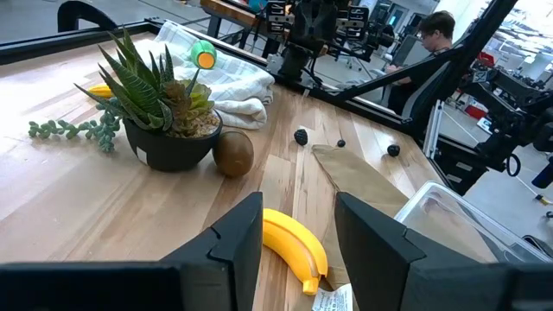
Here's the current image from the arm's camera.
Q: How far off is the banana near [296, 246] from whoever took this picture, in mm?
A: Relative to the camera, the banana near [296, 246] sits at a depth of 252mm.
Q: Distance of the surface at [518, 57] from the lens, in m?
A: Relative to the camera, the surface at [518, 57] sits at a depth of 4.281m.
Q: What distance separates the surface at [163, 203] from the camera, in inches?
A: The camera sees the surface at [163, 203] at a depth of 10.6in.
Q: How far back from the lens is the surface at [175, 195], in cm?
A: The camera is separated from the surface at [175, 195] by 28.3cm.
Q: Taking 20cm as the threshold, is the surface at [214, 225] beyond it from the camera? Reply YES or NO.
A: NO
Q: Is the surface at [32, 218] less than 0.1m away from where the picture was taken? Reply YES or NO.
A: NO
